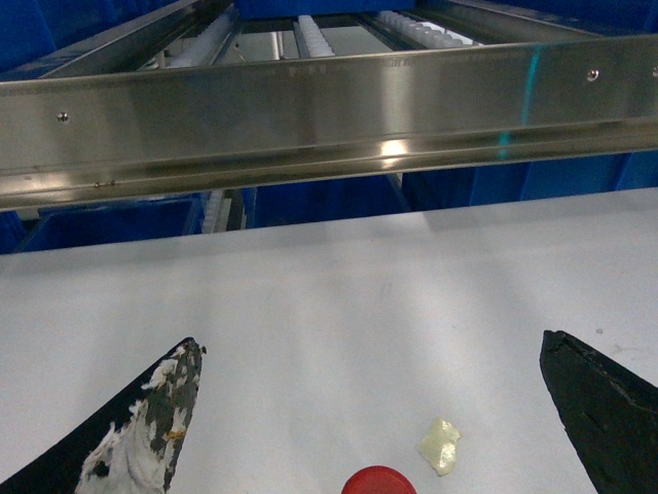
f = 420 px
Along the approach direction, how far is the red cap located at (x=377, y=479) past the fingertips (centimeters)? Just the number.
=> 4.0
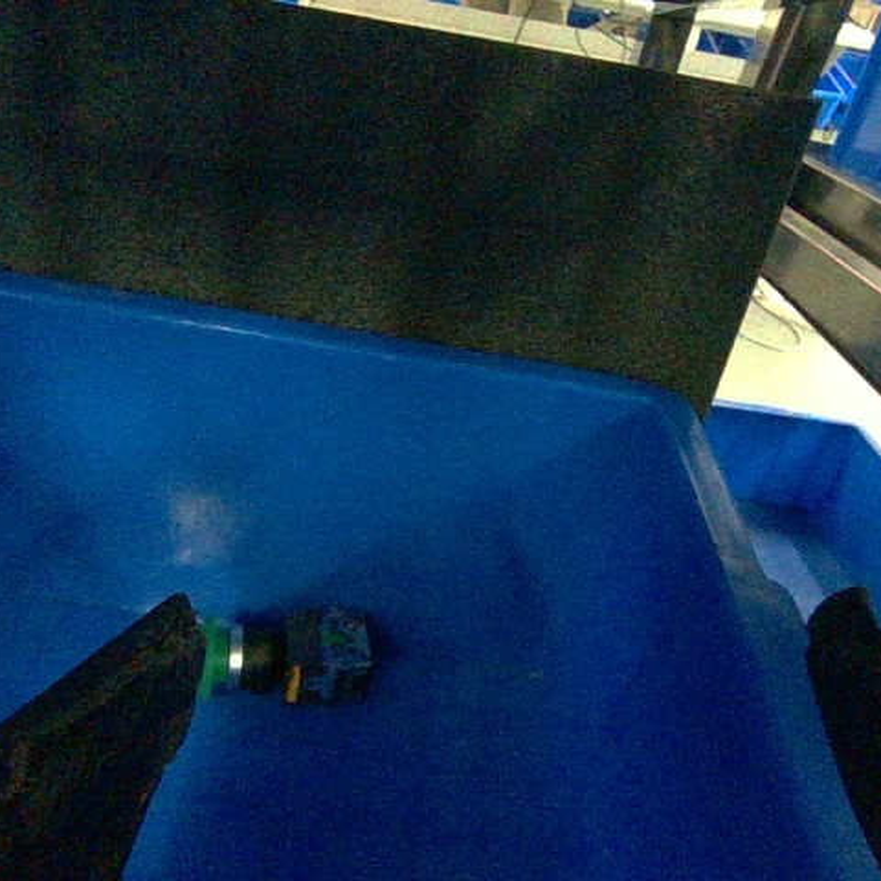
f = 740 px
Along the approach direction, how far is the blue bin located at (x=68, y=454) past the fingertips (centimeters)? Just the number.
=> 19.9
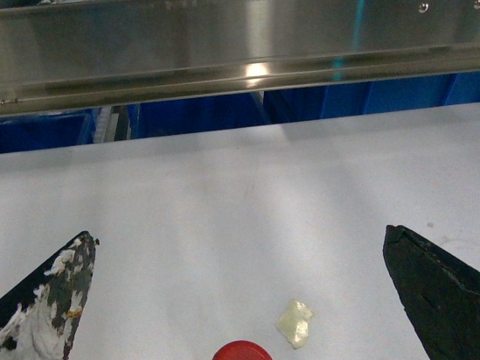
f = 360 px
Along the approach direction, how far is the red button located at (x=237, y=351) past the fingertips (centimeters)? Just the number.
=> 4.0
